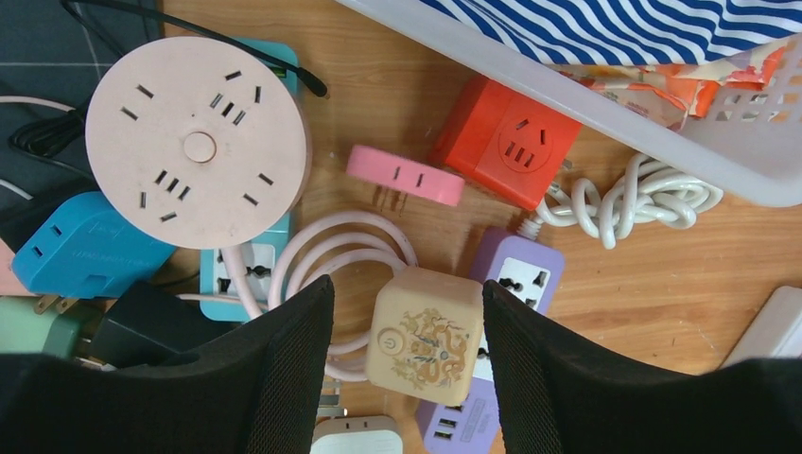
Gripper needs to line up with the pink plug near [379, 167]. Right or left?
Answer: left
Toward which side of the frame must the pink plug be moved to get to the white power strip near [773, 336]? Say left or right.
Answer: right
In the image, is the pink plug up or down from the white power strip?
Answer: up
